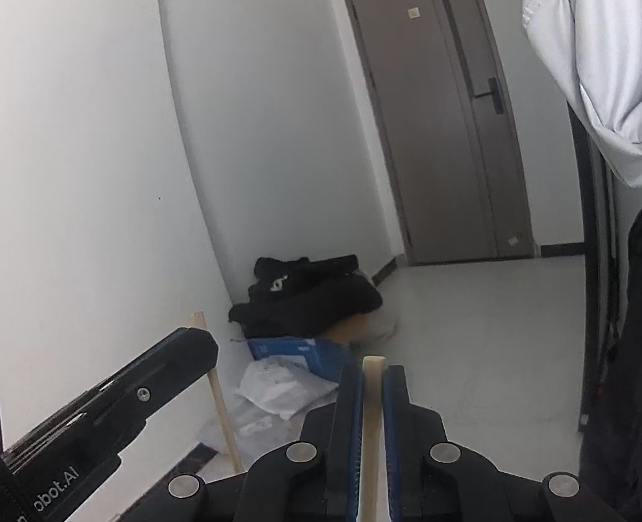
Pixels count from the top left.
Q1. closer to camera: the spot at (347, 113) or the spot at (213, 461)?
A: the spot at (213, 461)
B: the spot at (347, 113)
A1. A

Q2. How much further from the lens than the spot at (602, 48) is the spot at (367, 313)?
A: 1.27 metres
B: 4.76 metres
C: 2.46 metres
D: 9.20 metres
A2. A

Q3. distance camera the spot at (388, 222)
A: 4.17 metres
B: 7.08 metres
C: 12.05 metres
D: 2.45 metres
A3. D

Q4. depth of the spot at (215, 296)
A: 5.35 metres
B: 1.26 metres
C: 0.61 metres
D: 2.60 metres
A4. B

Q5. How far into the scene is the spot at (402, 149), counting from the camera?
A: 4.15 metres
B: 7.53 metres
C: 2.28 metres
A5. C

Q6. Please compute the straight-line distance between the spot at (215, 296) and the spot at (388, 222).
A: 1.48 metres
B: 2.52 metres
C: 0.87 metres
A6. A

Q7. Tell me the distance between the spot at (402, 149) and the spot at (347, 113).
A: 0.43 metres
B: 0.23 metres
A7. A

